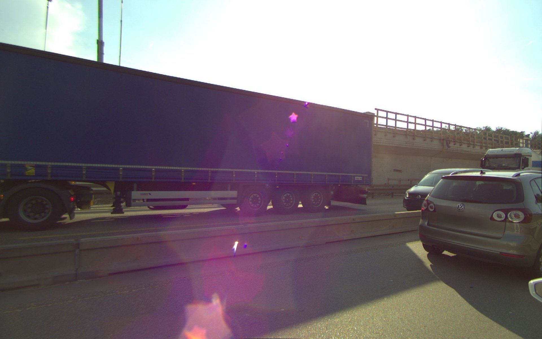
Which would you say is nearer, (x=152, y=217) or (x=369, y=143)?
(x=152, y=217)

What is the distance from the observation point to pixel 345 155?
11298 millimetres

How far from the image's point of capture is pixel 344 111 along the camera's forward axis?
1116 cm

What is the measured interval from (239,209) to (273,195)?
1.38m

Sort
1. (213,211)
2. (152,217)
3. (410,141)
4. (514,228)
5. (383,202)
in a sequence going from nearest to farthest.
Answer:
(514,228) < (152,217) < (213,211) < (383,202) < (410,141)

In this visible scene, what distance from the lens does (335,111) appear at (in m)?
11.0

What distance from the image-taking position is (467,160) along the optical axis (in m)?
31.9

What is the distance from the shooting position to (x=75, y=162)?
22.2 ft

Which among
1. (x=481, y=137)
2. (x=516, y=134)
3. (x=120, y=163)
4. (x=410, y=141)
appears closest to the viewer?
(x=120, y=163)

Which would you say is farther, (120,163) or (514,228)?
(120,163)

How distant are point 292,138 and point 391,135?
649 inches

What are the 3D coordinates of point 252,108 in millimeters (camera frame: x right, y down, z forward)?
(-681, -1990, 9147)

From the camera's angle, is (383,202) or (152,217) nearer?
(152,217)

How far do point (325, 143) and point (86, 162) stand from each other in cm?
773

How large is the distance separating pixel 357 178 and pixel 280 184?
3.75 meters

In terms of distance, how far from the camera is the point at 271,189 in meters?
10.1

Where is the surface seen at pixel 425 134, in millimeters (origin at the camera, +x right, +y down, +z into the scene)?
(14258, -3372, 25984)

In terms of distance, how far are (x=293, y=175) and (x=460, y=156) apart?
1153 inches

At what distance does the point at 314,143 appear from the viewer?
1048cm

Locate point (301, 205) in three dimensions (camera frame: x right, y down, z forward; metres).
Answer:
(1.25, 1.43, 12.12)

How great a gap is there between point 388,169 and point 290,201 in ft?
58.4

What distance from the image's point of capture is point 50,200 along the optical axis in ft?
22.0

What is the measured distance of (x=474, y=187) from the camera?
12.8 feet
